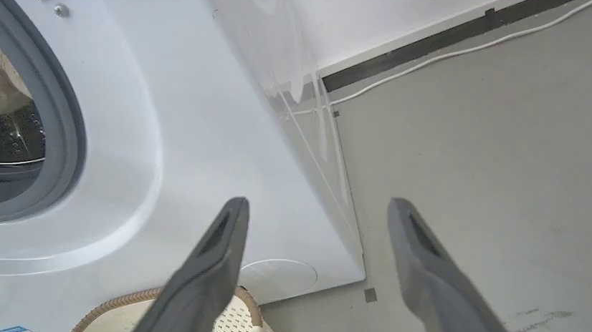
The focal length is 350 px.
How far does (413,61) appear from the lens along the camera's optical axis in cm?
83.1

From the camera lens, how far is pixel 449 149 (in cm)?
62.3

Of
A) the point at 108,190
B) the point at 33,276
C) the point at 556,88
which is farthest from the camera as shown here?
the point at 556,88

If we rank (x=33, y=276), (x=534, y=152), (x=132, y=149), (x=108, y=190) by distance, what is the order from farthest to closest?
(x=534, y=152), (x=33, y=276), (x=108, y=190), (x=132, y=149)

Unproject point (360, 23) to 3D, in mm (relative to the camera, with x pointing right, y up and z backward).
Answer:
(141, 314, -783)

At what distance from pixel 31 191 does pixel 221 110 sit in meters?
0.238

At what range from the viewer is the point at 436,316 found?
0.237ft

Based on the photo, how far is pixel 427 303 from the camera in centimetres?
7.7

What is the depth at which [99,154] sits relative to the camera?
333mm

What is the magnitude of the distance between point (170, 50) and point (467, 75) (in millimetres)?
670

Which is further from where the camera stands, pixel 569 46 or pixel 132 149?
pixel 569 46

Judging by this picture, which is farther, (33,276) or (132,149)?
(33,276)

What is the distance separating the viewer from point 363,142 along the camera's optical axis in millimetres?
727

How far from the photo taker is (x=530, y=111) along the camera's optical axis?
23.84 inches

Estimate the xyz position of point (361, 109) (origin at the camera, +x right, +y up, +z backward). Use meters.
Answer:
(0.148, 0.131, -0.806)

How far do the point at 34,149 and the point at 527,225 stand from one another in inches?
26.15

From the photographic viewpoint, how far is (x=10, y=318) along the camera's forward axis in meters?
0.515

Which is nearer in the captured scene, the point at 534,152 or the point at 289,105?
the point at 289,105

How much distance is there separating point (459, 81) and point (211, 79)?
24.65 inches

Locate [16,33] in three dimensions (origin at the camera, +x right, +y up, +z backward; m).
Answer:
(-0.198, 0.094, -0.252)

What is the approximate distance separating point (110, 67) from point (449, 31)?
743 millimetres

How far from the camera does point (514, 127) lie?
0.598 m

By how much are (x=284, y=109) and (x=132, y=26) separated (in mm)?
137
